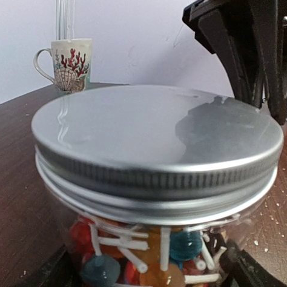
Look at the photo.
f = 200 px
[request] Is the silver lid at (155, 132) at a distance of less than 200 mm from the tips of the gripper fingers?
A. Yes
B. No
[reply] A.
